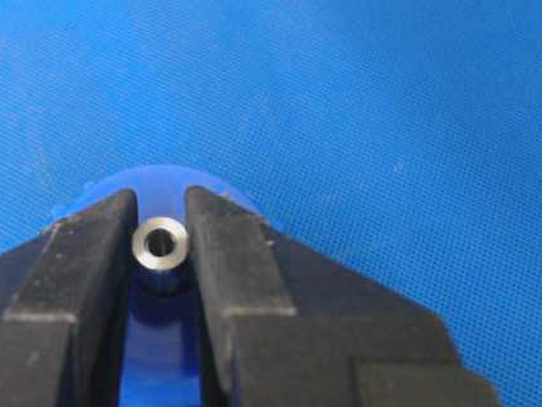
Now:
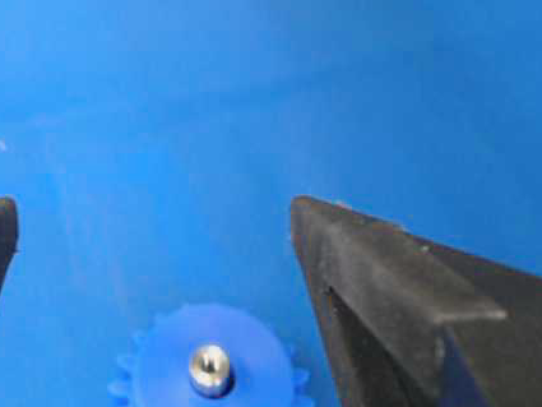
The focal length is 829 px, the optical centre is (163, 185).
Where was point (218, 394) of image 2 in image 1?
[171, 289]
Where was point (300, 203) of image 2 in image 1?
moved
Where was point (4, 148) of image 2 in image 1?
out of view
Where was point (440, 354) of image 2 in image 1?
on the gripper
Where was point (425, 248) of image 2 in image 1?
on the gripper
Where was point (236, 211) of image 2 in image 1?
[193, 57]
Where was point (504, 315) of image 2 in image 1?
on the gripper
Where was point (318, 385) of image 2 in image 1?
hidden
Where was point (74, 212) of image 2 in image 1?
out of view
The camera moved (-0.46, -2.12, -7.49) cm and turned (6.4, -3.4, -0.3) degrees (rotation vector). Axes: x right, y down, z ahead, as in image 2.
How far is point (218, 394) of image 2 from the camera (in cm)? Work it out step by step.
In image 1: (171, 289)
Lens distortion: small
Without the rotation = (171, 289) rotated by (-6.4, 3.4, 0.3) degrees = (220, 385)
Shift in y = 385 - 394 = -9 px, too small to triangulate
Depth by eye ~ 24.0 cm
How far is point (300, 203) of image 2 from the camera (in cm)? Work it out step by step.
In image 1: it moved, so can't triangulate
Depth by eye ~ 14.9 cm
